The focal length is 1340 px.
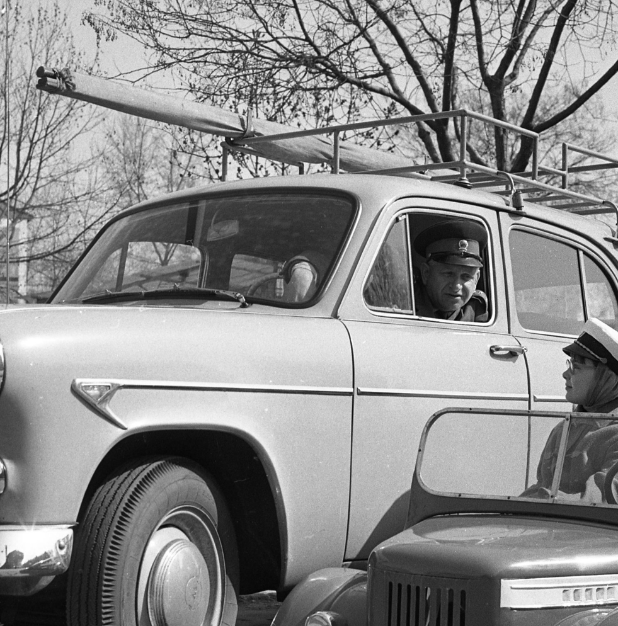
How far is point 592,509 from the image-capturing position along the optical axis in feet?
13.8

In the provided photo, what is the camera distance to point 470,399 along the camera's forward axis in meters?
5.68

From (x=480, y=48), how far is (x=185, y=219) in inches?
325

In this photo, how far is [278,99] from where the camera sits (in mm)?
13404

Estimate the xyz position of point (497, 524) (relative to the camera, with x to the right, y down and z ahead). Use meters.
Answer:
(0.59, 0.67, 4.23)

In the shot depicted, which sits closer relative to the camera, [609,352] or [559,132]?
[609,352]

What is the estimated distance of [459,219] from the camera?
19.6 ft

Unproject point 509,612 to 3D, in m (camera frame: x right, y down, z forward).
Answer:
(0.56, 0.83, 3.72)

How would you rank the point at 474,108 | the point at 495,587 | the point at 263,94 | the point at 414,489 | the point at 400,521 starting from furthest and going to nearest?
the point at 474,108
the point at 263,94
the point at 400,521
the point at 414,489
the point at 495,587

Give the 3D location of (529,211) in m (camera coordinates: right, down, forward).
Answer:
(1.06, -0.49, 6.39)

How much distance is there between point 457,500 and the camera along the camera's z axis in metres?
4.46

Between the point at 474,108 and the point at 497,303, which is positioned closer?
the point at 497,303

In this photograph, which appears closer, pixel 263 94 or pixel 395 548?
pixel 395 548

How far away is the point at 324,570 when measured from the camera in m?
4.43

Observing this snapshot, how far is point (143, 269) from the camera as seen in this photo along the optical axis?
5861 millimetres

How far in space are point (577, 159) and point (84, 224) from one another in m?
8.68

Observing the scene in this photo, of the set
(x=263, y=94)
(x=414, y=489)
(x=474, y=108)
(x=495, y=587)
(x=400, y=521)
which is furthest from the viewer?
(x=474, y=108)

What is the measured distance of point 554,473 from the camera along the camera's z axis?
14.3ft

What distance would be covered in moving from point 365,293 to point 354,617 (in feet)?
5.54

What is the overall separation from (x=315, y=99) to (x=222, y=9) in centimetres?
129

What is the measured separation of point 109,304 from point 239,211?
2.28ft

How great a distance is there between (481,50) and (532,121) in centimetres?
131

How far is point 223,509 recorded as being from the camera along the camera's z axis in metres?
4.78
